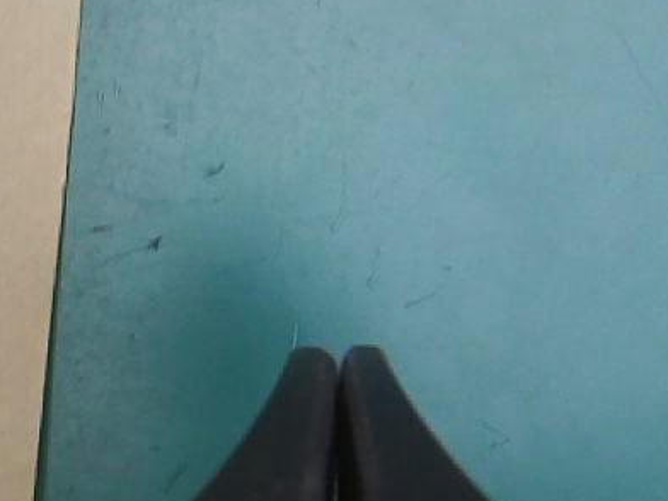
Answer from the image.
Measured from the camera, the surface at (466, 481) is 0.087 meters away.
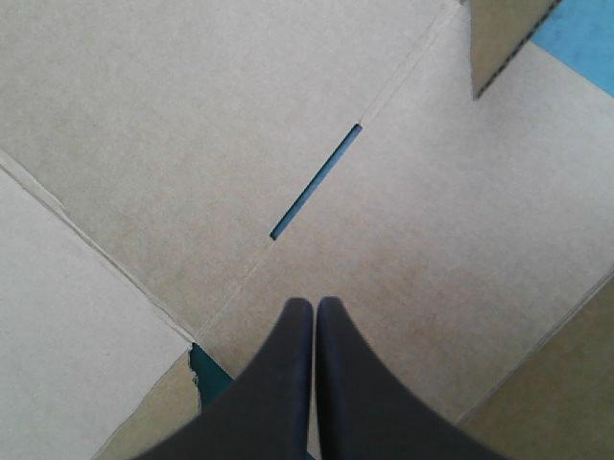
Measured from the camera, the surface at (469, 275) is 0.186 meters away.
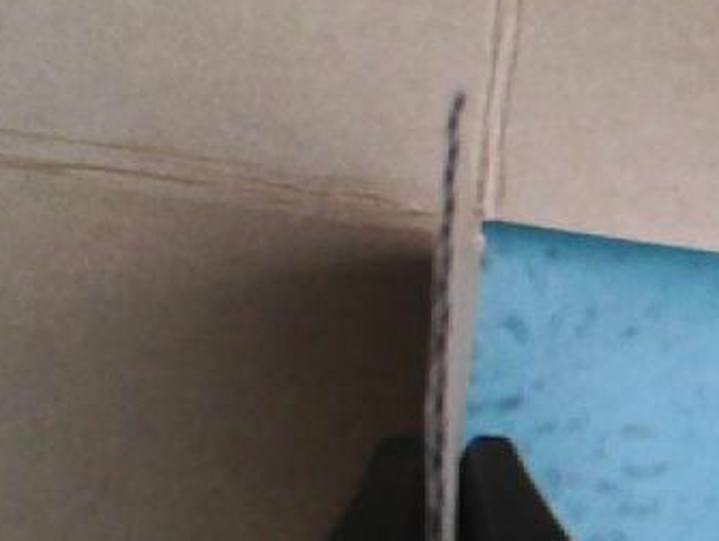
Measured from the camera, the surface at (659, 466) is 0.198 meters away.
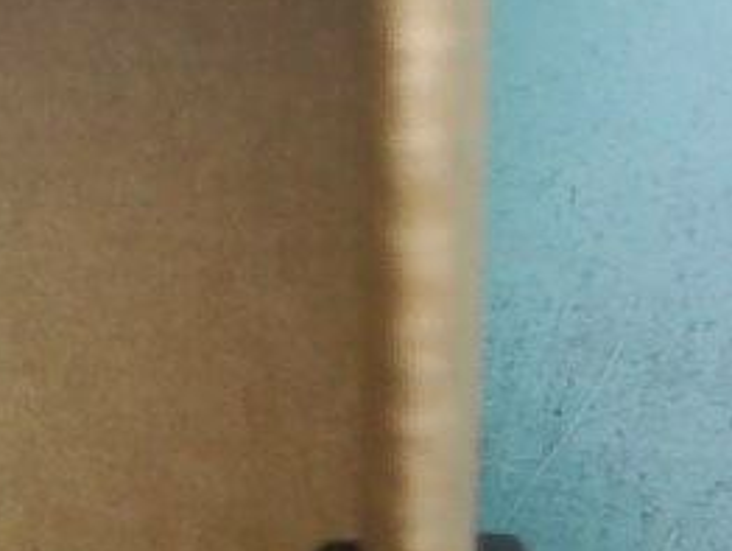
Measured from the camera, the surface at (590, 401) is 0.416 meters away.
